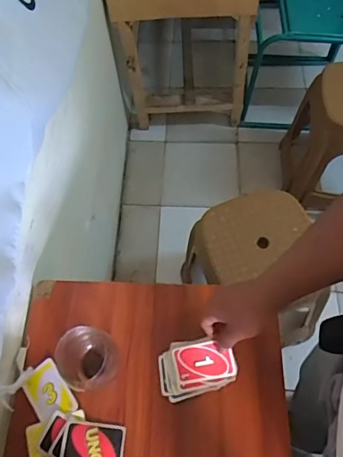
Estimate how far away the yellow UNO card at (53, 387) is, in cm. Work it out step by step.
Endpoints: (45, 359), (74, 413)
Actual span ≈ 9.2 cm
Span in the image = √((74 - 45)² + (413 - 359)²) = 61 px
Focal length ≈ 430 px
Distance = focal length · actual span / span in the image = 430 · 9.2 / 61 = 64.9 cm
